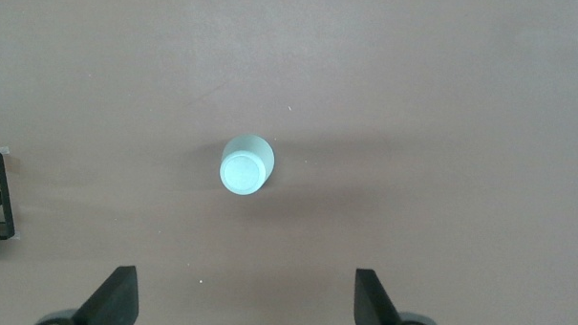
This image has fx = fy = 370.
left or right the light blue cup at [247, 158]	left
